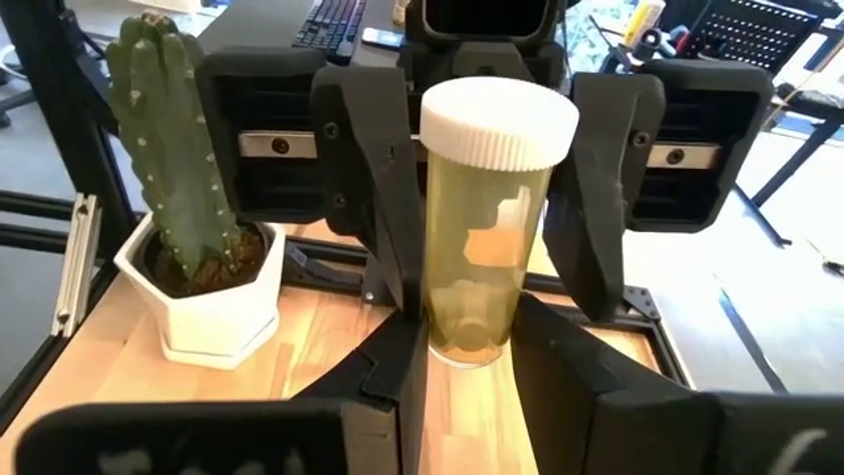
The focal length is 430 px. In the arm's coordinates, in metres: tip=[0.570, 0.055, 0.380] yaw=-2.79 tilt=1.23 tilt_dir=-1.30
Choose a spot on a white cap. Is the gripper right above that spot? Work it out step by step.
White cap: at (499, 123)
Spot straight below the gripper: (470, 310)
Gap right in the picture ≈ -0.010 m, after correcting for the viewing angle (in raw pixels, the point is right of the landing spot)
Gap up in the picture ≈ -0.005 m, after correcting for the viewing angle (in raw pixels, the point is above the landing spot)
Picture right, in the arm's axes = (cos(yaw), sin(yaw)) = (cos(-2.79), sin(-2.79)) = (-0.939, -0.344)
Picture up, in the arm's axes = (-sin(yaw), cos(yaw)) = (0.344, -0.939)
Move = gap right × picture right + gap up × picture up = -0.010 × (-0.939, -0.344) + (-0.005) × (0.344, -0.939) = (0.008, 0.008) m
New position = tip + move = (0.570, 0.055) + (0.008, 0.008) = (0.578, 0.063) m
Length of the move = √(0.008² + 0.008²) = 0.011 m
Lined up (within 0.02 m)? 0.011 < 0.02, so yes
